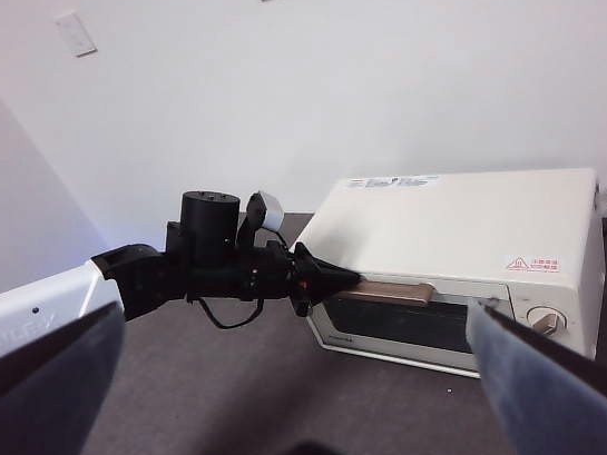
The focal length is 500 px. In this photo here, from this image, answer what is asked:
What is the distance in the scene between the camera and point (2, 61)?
4.352 ft

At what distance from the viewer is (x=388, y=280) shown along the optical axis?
0.60 m

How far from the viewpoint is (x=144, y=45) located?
106.7 centimetres

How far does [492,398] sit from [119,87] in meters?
1.23

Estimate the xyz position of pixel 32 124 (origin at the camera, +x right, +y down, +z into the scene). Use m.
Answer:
(-0.787, -0.302, 1.463)

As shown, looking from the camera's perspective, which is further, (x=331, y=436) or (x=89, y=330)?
(x=331, y=436)

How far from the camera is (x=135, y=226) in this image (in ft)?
5.17

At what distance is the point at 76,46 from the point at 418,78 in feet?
2.68

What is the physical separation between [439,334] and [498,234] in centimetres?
14.7

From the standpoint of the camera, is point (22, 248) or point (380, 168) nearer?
point (380, 168)

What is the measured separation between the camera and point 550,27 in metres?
0.68

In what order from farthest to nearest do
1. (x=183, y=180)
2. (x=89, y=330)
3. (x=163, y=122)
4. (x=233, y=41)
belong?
1. (x=183, y=180)
2. (x=163, y=122)
3. (x=233, y=41)
4. (x=89, y=330)

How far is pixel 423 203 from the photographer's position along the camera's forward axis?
0.68 meters

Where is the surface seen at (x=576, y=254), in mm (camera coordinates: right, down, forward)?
(277, 27, 514)

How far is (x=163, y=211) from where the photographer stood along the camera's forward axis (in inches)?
57.12

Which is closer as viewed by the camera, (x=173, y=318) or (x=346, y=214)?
(x=346, y=214)

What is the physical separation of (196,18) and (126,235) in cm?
88.7

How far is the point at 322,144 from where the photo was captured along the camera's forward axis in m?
1.01

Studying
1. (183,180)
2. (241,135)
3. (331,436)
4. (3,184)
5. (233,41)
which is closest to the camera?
(331,436)

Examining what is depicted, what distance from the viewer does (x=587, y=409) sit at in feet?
0.29

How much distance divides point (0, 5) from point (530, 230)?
1270mm

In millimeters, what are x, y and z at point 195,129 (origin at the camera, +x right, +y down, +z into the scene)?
(-252, -229, 1166)
